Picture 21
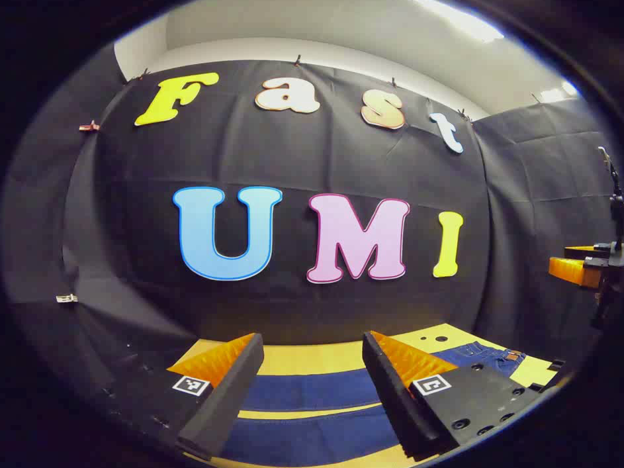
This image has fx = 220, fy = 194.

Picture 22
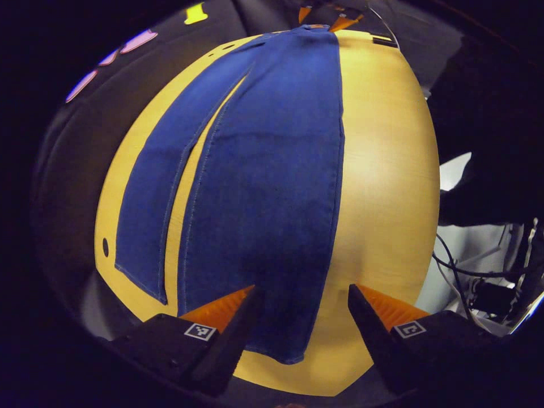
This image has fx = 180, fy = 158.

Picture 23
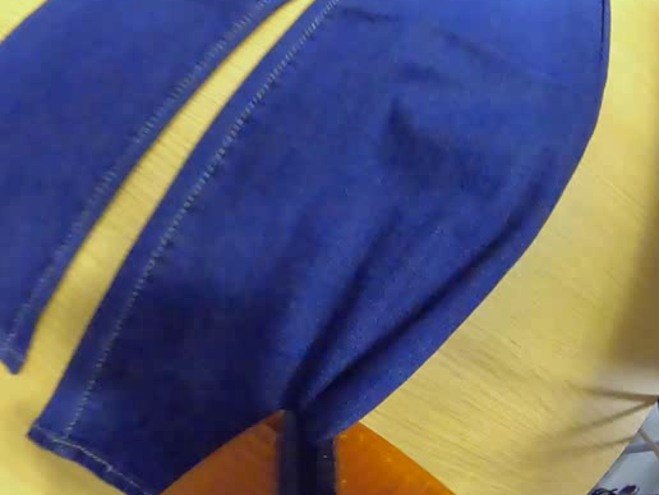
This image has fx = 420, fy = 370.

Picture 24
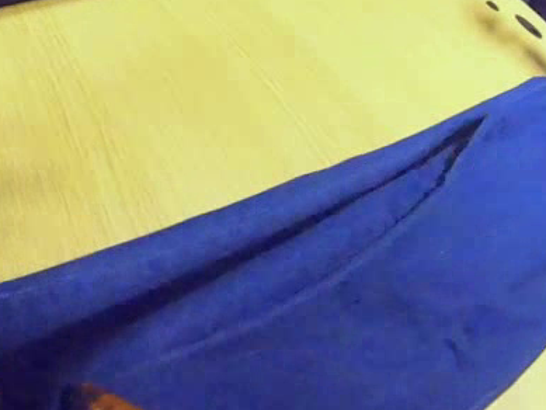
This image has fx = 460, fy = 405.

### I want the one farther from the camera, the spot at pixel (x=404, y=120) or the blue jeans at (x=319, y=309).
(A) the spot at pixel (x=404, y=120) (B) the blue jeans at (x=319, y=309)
A

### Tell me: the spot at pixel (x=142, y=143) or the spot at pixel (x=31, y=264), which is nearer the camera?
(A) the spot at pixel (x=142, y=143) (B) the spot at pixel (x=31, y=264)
B

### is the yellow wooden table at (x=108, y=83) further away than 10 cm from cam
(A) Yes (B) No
A

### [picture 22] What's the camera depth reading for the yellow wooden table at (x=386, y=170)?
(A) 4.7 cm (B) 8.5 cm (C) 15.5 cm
C

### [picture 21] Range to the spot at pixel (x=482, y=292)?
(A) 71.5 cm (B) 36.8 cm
A

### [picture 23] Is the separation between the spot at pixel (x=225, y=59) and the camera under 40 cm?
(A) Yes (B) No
A

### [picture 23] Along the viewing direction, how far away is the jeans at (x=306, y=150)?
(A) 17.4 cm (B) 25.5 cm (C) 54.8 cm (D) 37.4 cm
A

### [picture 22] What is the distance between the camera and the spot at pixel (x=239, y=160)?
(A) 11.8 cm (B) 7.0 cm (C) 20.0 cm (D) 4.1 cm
C

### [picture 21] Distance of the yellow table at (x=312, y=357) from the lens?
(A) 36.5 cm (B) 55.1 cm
B

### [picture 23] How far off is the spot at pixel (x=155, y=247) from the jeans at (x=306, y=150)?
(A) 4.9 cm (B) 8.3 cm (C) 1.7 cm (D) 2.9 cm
B

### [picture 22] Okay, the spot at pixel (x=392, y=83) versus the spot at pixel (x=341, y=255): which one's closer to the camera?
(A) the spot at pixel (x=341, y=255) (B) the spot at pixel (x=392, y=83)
A

